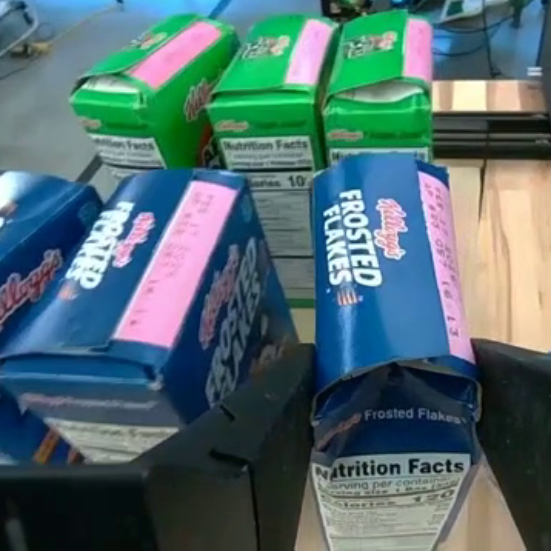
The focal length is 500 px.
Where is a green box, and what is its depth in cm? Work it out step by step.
Location: (377, 99)
Edge pixels: (328, 86), (430, 86)
Apparent span = 430 - 328 = 102 px
True span ≈ 3.6 cm
Depth = focal length · true span / apparent span = 500 · 3.6 / 102 = 17.6 cm
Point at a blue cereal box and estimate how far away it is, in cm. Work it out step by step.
Location: (394, 456)
Edge pixels: (317, 352), (471, 352)
Apparent span = 471 - 317 = 154 px
True span ≈ 2.9 cm
Depth = focal length · true span / apparent span = 500 · 2.9 / 154 = 9.4 cm
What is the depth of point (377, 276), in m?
0.10
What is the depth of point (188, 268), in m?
0.12
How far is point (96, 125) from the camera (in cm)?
20.9
